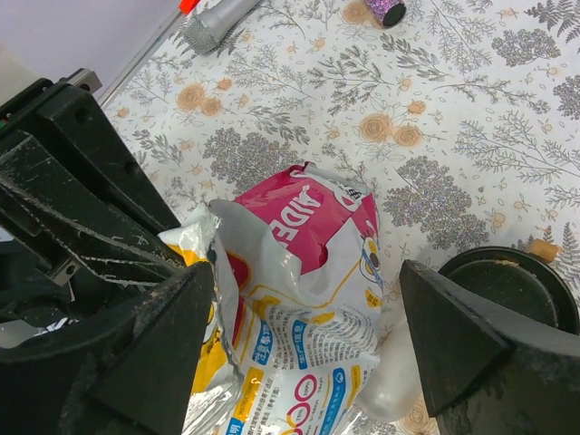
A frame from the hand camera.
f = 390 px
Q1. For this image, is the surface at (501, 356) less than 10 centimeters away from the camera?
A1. Yes.

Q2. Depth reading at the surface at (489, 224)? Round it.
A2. 41 centimeters.

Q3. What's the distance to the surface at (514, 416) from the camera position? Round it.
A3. 7 centimeters.

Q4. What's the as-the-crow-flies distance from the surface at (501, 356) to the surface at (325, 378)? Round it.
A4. 20 centimeters.

